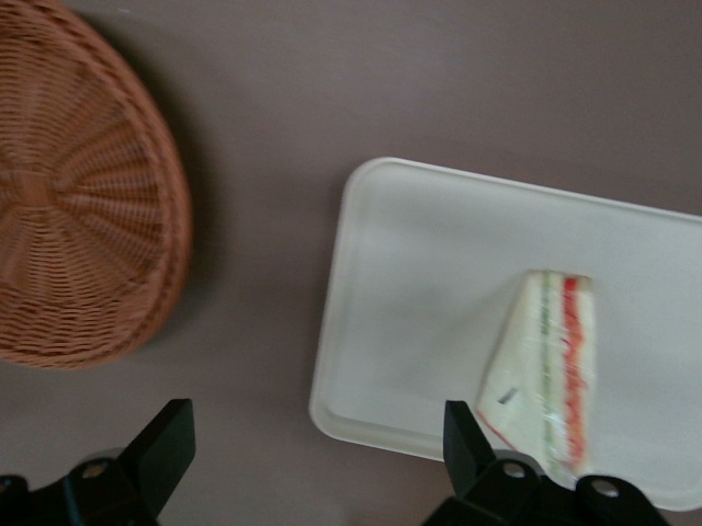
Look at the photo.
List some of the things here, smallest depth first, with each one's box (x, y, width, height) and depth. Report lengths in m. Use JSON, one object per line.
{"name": "white plastic tray", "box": [310, 159, 392, 351], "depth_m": 0.344}
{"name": "brown wicker basket", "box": [0, 0, 191, 368], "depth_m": 0.348}
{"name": "wrapped sandwich", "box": [477, 271, 119, 214], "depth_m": 0.359}

